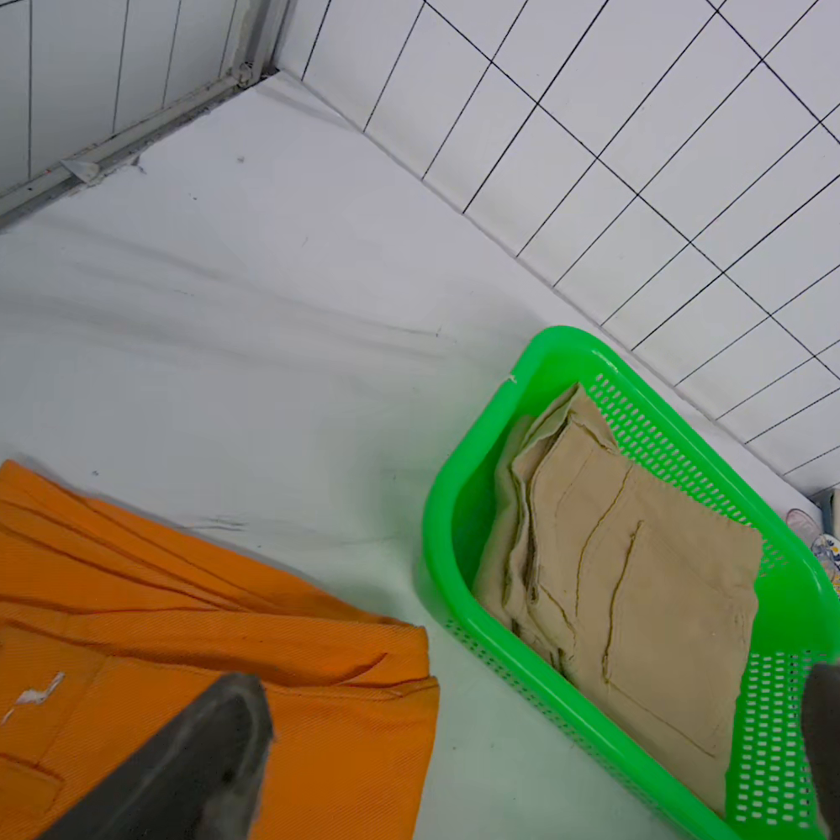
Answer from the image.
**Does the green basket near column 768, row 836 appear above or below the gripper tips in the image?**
Below

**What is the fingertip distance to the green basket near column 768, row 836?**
Approximately 4.2 centimetres

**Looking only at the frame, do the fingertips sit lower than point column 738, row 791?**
No

